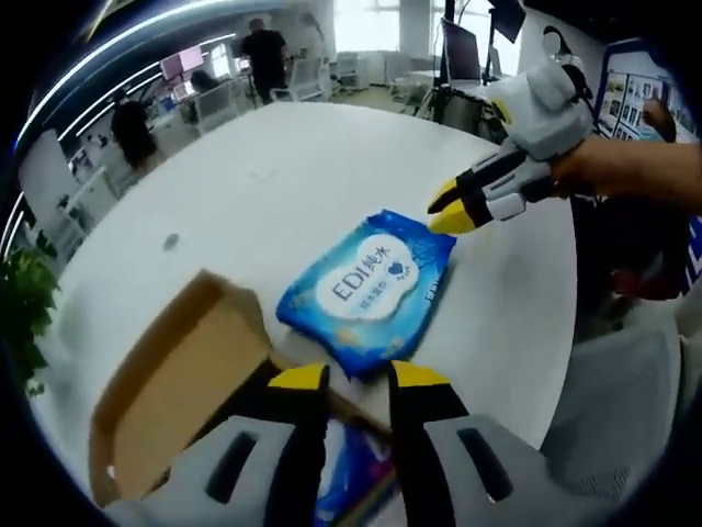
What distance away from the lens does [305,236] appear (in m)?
0.302

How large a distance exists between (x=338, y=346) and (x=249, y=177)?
39.4 cm

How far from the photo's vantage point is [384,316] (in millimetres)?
194

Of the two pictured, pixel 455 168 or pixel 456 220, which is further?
pixel 455 168

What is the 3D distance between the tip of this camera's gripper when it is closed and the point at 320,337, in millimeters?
64

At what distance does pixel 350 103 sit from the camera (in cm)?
303.9

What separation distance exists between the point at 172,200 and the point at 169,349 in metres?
0.392

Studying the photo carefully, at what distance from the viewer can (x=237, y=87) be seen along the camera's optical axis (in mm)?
2550

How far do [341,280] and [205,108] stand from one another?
2490mm

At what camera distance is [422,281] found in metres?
0.218

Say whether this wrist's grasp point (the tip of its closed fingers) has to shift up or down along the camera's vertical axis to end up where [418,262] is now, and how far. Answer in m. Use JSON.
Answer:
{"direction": "up", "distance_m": 0.049}

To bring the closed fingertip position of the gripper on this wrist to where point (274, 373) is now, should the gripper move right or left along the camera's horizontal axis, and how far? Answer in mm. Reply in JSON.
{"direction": "left", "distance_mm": 53}

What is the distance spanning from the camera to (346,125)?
0.548 meters

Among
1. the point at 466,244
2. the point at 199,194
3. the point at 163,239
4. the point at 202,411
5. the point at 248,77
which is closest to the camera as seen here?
the point at 202,411

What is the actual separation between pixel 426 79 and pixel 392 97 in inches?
21.37

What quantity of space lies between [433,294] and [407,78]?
242.6cm

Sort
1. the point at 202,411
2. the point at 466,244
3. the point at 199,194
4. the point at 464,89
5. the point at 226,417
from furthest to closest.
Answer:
the point at 464,89, the point at 199,194, the point at 466,244, the point at 202,411, the point at 226,417

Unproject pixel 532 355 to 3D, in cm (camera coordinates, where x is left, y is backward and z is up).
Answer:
(-19.2, -18.9, -10.4)

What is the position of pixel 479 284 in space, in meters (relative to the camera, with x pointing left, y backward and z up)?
(-0.142, -0.248, -0.027)

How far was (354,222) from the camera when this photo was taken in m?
0.315

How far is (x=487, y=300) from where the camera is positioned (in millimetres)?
235

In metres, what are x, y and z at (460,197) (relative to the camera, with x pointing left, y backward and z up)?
(-0.106, -0.221, 0.068)

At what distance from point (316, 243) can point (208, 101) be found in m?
2.401

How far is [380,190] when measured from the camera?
35.8 cm

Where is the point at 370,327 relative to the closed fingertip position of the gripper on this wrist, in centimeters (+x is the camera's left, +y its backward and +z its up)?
(-1.2, -6.7, -0.5)

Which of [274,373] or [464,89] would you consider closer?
[274,373]

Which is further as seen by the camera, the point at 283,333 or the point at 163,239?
the point at 163,239
